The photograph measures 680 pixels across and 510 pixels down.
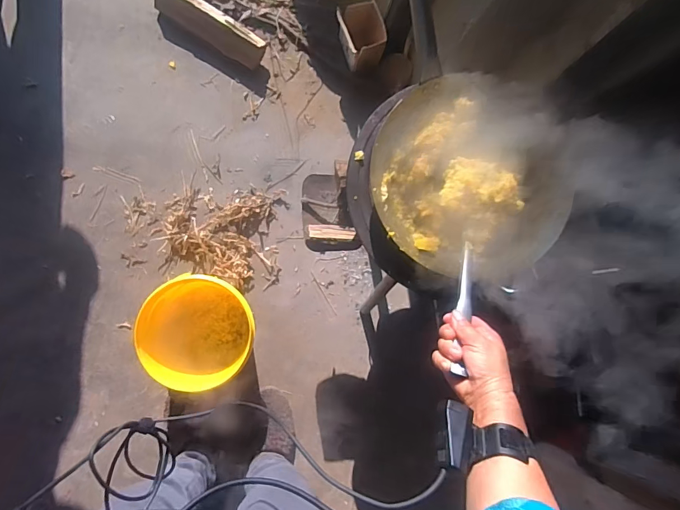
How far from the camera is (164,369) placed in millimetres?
870

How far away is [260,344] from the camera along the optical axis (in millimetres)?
1159

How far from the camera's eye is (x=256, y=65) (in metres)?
1.261

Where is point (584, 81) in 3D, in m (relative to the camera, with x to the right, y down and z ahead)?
(0.552, -0.392, 0.985)

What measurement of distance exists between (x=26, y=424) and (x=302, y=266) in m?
0.865

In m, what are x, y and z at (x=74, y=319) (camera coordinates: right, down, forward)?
(-0.735, 0.180, 1.082)

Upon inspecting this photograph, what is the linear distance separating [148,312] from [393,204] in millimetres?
588

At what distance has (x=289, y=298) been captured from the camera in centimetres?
118.0

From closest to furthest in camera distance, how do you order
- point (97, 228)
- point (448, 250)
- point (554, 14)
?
point (448, 250) < point (554, 14) < point (97, 228)

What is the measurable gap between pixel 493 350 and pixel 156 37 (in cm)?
132.8

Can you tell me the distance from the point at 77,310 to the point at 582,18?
1367 mm

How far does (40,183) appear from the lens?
3.732 feet

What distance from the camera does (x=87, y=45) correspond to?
1226mm

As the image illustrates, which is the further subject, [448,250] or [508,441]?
[448,250]

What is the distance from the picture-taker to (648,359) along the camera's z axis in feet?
1.105

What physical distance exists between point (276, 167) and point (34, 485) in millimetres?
1097

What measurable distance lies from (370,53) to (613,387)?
1141mm

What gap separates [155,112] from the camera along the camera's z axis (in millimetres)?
1204

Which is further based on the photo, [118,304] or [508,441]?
[118,304]

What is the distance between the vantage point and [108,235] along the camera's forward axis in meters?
1.135

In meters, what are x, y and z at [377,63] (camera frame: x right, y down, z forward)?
(0.109, -0.574, 1.269)

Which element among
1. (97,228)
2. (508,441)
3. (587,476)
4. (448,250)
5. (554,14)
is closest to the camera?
(508,441)

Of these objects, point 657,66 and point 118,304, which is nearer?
point 657,66
